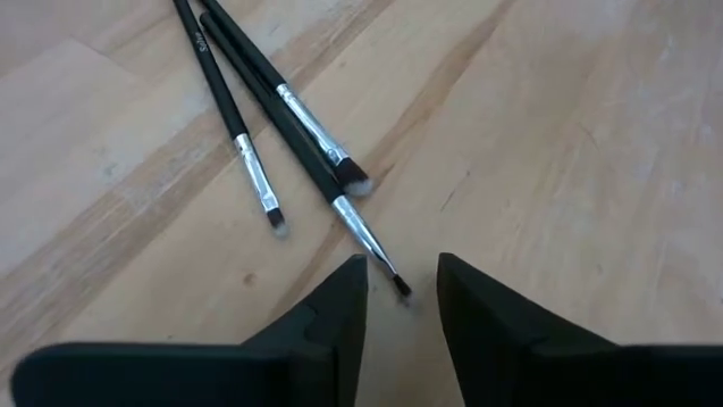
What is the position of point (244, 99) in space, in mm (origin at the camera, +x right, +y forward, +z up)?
(-38, 119, 34)

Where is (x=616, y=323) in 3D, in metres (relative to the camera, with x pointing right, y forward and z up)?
(0.068, 0.097, -0.032)

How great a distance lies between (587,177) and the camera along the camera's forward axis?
114 mm

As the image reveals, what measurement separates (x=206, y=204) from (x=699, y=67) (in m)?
0.18

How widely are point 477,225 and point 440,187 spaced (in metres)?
0.01

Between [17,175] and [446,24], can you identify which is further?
[446,24]

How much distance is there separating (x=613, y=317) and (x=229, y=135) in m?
0.12

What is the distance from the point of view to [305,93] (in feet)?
0.40

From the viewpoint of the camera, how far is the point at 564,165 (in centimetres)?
11.5

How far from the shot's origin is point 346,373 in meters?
0.07

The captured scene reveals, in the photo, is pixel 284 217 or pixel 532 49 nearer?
pixel 284 217

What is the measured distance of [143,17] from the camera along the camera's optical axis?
13.0cm

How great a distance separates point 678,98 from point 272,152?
0.14 m

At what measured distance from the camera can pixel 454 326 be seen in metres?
0.09

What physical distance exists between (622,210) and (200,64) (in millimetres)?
141

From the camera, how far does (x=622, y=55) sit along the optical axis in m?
0.14

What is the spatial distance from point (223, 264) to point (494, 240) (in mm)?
75

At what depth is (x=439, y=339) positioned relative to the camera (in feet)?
0.30

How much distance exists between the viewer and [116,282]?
0.308 ft

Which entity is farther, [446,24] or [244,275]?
[446,24]

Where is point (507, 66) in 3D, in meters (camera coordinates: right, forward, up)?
(0.052, 0.130, 0.049)
